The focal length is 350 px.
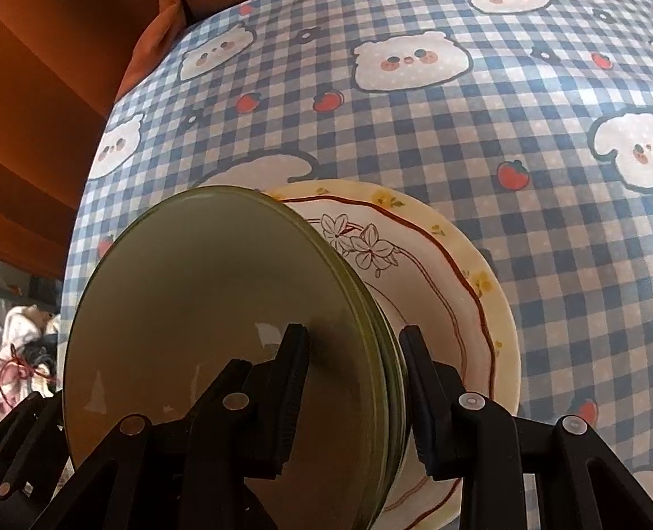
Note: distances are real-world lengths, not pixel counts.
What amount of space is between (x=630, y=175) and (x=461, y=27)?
20.3 centimetres

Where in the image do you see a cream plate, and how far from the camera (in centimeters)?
(490, 308), 14.4 centimeters

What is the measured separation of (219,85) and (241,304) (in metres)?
0.28

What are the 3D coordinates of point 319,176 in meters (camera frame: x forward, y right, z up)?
(0.240, -0.006, 0.062)

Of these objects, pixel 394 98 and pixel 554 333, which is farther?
pixel 394 98

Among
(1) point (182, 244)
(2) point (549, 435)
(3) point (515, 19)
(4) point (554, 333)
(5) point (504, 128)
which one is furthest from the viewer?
(3) point (515, 19)

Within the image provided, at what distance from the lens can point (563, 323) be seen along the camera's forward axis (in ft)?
0.55

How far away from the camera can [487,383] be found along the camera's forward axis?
127 millimetres

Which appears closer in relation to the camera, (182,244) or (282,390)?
(282,390)

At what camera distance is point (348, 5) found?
0.30 m

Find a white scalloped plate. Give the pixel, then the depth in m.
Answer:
(411, 280), 0.155 m

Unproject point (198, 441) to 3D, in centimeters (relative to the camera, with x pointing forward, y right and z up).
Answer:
(6.3, -2.7, -3.7)

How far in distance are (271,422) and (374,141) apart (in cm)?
21.1

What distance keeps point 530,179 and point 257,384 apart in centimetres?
20.8

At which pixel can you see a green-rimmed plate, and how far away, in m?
[220, 347], 0.135 m

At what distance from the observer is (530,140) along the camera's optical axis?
0.665 ft

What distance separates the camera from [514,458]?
54 mm

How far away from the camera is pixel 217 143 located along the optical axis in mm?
281

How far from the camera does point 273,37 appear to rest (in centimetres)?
31.2

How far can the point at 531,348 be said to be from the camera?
0.556 feet
